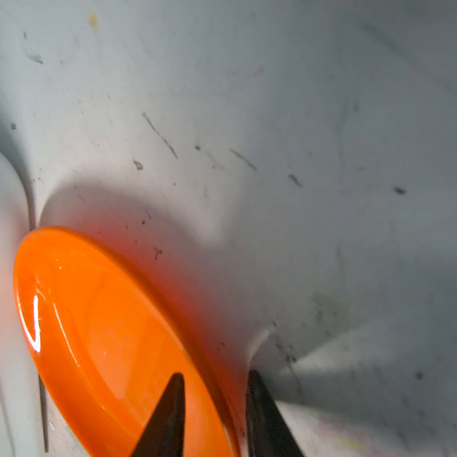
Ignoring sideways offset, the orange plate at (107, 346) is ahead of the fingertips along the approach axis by 1.6 inches.
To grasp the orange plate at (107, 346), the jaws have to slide left.
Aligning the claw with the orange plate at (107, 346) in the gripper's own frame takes 2.2 inches left and 1.1 inches down.
